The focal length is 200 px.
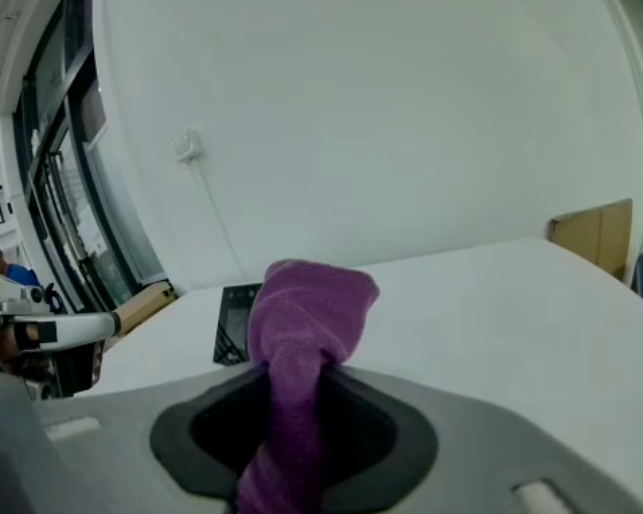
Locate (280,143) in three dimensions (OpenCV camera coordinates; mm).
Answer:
(-109, -326, 532)

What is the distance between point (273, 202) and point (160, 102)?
0.586 m

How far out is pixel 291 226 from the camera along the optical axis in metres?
0.616

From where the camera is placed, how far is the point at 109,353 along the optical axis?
401 millimetres

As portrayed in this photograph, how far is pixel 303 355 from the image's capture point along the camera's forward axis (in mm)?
90

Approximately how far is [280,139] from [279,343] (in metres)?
0.583

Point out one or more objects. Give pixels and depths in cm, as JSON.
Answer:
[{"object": "cloth", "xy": [301, 342], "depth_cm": 9.4}]

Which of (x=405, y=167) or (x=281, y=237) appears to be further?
(x=281, y=237)

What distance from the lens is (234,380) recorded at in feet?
0.242

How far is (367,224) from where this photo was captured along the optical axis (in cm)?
58.5

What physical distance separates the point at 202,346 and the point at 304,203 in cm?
45.8

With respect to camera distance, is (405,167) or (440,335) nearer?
(440,335)

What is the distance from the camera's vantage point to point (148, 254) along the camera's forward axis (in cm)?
117.8

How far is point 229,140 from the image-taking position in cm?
54.0

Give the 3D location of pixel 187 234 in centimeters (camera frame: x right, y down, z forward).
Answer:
(-50.7, -9.1, 67.4)

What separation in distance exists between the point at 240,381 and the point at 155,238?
0.911m

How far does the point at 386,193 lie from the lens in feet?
1.805

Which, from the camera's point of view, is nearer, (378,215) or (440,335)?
(440,335)
